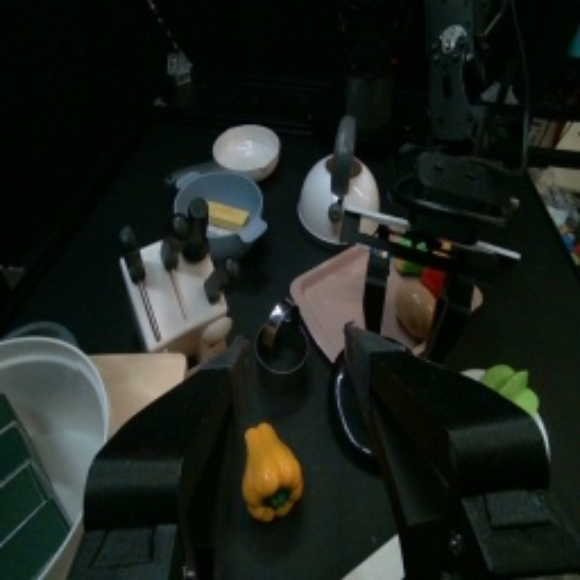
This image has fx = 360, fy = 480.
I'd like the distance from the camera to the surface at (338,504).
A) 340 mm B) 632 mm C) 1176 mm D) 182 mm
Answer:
A)
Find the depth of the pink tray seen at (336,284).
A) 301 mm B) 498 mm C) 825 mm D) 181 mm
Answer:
B)
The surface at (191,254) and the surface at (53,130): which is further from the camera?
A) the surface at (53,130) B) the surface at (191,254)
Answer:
A)
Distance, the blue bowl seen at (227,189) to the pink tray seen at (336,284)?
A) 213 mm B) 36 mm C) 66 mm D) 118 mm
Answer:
A)
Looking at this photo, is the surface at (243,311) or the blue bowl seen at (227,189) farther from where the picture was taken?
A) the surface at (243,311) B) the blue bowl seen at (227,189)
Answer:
B)
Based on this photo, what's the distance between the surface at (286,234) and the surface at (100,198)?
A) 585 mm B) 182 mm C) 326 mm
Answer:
C)
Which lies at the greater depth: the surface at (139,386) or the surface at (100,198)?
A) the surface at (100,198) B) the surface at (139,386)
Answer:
A)
